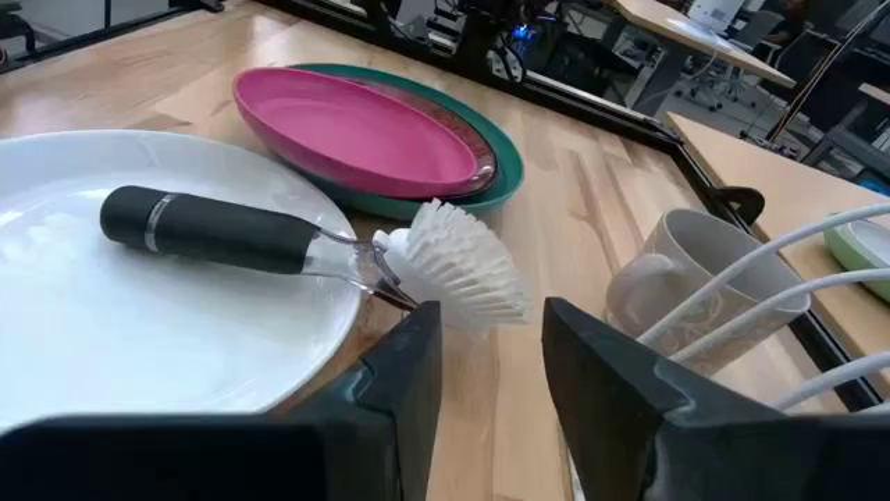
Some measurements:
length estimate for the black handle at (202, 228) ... 111mm
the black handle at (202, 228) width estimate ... 35mm
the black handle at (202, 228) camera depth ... 242mm
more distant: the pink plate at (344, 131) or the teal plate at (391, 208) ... The pink plate
